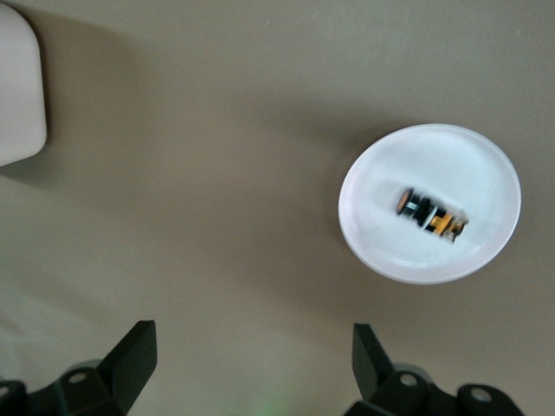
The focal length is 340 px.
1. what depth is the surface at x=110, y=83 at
42.4 centimeters
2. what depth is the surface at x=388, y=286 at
42.7 centimeters
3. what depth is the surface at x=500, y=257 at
37.7 centimeters
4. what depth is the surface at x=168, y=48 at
38.8 centimeters
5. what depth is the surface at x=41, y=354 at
69.4 centimeters
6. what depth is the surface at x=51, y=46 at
42.7 centimeters
